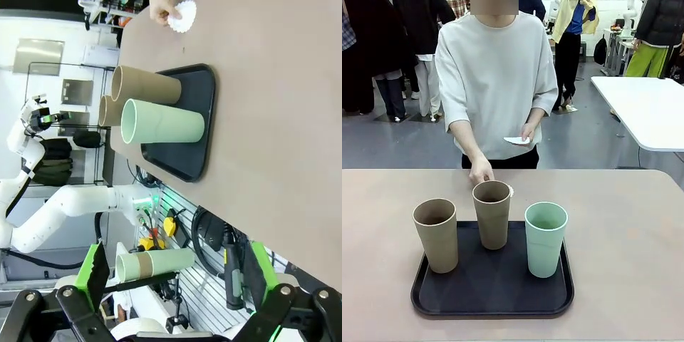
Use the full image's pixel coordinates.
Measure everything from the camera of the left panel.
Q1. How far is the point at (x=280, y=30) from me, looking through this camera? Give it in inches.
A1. 13.8 inches

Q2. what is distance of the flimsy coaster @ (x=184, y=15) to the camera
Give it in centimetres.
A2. 60.7 centimetres

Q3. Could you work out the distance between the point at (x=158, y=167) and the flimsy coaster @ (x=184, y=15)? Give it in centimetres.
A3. 42.5 centimetres

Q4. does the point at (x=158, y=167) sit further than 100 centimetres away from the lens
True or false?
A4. false

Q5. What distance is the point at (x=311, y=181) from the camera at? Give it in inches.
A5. 12.6 inches

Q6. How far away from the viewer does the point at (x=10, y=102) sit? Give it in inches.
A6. 139.5 inches

